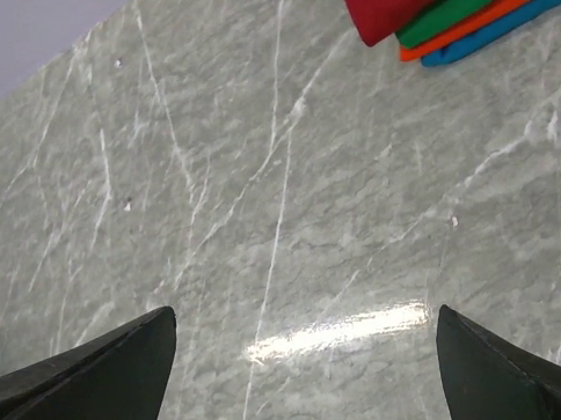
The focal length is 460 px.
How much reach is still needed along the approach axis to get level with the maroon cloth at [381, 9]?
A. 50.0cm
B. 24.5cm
B. 24.5cm
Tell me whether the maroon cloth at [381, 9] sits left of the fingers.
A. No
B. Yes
A. No
